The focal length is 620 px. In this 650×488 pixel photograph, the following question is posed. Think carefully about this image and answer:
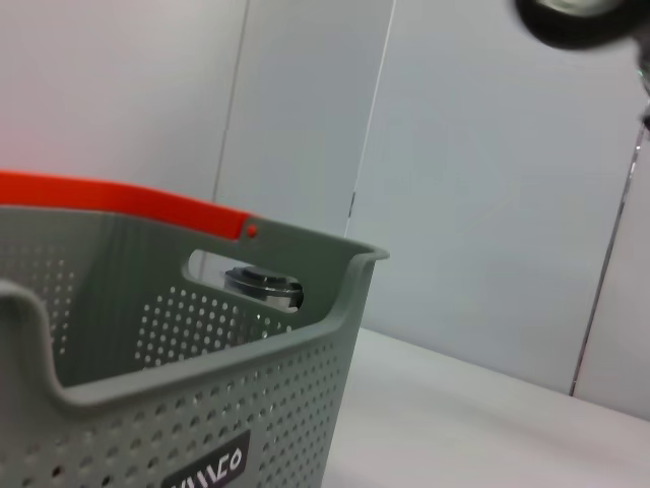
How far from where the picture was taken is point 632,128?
828 millimetres

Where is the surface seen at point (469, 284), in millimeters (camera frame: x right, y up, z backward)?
(228, -55, -935)

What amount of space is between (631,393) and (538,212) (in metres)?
0.271

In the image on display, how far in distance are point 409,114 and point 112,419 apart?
843 millimetres

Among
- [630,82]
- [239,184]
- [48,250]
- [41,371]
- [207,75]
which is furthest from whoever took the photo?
[630,82]

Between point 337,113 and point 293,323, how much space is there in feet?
1.721

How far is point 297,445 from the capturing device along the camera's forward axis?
0.343m

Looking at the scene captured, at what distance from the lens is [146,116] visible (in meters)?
0.569

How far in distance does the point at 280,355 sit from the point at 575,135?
71.3cm

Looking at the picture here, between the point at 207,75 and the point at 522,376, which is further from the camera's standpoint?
the point at 522,376

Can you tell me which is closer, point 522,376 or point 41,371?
point 41,371

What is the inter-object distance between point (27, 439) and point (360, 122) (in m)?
0.855

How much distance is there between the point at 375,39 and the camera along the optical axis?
96.5 centimetres

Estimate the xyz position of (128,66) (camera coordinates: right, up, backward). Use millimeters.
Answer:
(-163, 156, -536)

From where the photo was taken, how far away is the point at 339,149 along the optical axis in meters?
0.944

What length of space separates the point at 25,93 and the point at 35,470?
35.1 centimetres

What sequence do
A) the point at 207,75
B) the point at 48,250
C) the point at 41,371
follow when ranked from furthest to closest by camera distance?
the point at 207,75 → the point at 48,250 → the point at 41,371

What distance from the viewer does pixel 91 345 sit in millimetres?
507

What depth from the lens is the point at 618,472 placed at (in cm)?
62.9

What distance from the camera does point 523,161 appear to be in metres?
0.895

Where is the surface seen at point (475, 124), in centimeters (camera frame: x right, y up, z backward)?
(23.5, 18.4, -92.8)

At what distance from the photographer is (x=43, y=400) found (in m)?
0.181

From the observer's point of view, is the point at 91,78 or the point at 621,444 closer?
the point at 91,78
